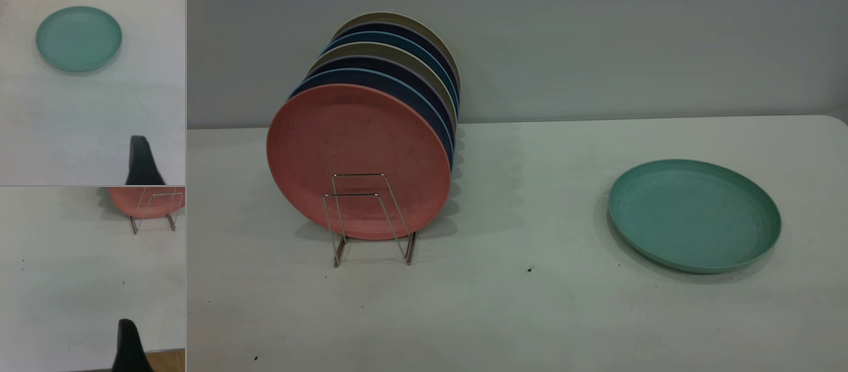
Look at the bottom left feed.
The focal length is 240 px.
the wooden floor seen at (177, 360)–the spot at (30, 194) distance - 489 mm
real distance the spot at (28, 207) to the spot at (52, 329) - 307 mm
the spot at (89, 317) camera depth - 441 mm
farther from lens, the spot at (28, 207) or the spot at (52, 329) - the spot at (28, 207)
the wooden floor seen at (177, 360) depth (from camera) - 410 mm
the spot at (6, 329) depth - 430 mm
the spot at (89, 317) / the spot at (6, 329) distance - 154 mm
